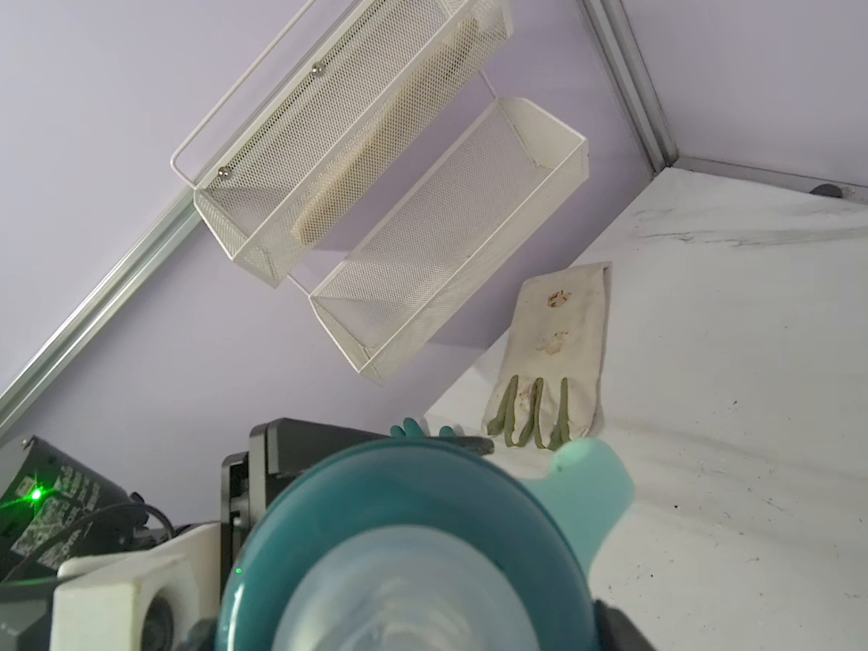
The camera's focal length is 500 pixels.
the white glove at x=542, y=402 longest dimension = 23.8 cm
